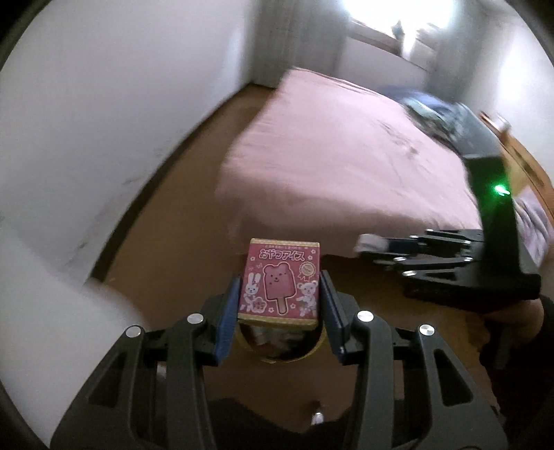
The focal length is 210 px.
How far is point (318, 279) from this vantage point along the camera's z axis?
0.358ft

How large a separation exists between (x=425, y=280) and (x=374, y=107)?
1656 millimetres

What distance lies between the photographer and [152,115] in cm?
80.1

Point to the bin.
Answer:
(313,351)

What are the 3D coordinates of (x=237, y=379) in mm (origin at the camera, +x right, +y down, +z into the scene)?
(-134, 514, 566)

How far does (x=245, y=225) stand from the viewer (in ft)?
1.948

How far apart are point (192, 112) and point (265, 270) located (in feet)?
4.681

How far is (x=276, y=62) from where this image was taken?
2053mm

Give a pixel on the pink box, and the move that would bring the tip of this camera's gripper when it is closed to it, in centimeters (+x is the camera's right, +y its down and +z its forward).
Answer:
(281, 282), offset (0.2, -0.5, -2.1)

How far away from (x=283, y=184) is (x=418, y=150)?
3.314 feet

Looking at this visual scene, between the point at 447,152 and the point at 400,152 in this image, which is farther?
the point at 447,152

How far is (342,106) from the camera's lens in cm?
113.0

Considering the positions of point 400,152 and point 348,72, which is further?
point 348,72

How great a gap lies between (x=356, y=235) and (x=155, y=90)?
1062 millimetres

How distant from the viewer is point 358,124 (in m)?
0.994

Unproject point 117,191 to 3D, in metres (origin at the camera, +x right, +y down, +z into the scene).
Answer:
(-0.682, -0.145, 0.710)

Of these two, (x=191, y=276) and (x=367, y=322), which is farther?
(x=191, y=276)

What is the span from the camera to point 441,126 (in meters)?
1.264

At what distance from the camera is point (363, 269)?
0.887 meters
